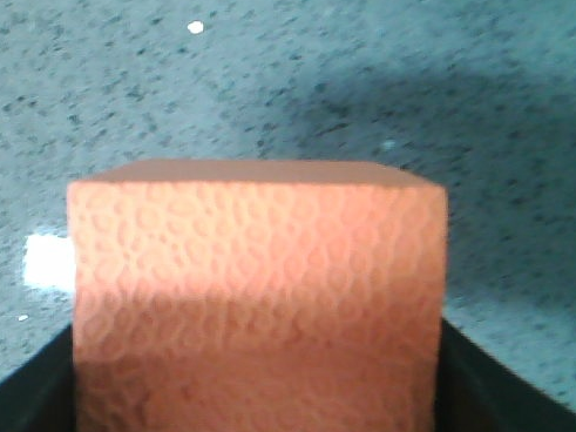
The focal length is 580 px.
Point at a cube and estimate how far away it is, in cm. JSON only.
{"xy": [255, 316], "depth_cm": 9.1}
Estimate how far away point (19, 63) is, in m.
0.222
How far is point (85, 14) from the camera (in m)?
0.216
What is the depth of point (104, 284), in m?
0.091
